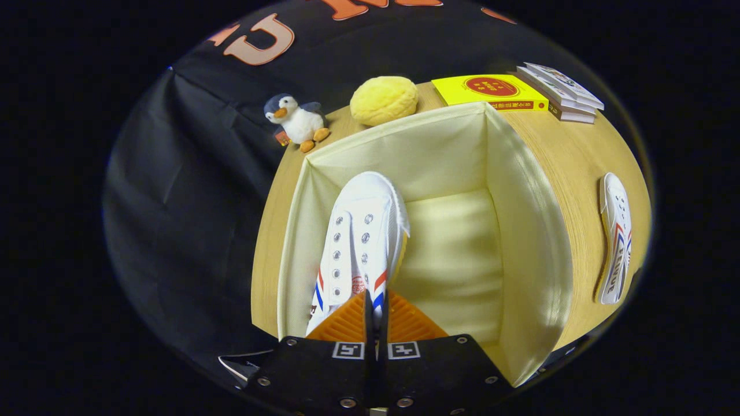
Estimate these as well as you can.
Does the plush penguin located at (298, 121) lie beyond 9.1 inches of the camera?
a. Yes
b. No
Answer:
a.
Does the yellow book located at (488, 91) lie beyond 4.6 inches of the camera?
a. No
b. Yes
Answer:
b.
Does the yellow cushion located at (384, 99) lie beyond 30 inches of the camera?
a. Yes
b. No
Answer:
b.
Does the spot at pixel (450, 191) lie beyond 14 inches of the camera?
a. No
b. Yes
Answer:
a.
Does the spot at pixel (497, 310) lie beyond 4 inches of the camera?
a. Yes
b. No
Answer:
a.
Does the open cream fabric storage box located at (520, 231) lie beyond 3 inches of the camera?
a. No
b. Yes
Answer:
b.
